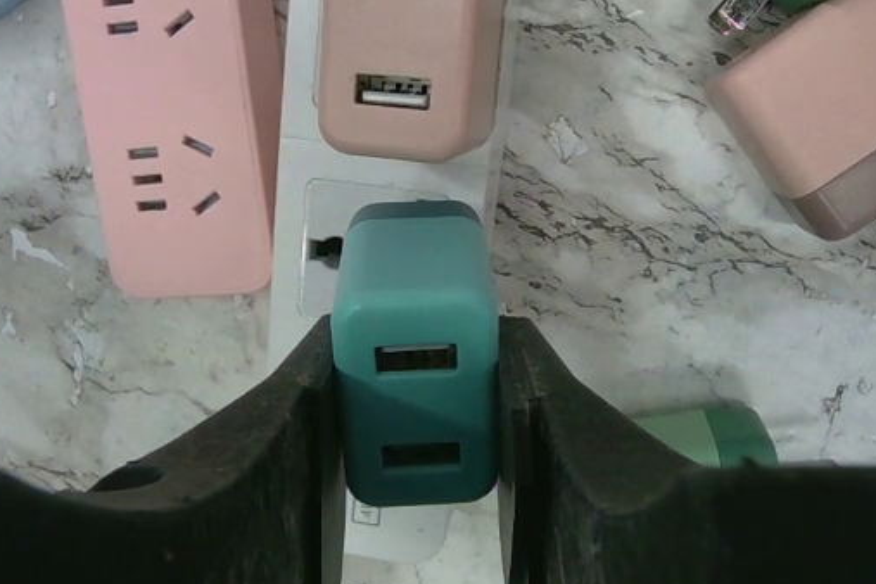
A grasp on the teal plug near (413, 318) requires a jaw opening of about 2.5 cm.
From one end to the other, the teal plug near (413, 318) is roughly 5.5 cm.
Straight-line distance, the teal plug near (413, 318) to the white power strip near (332, 182): 6.7 cm.
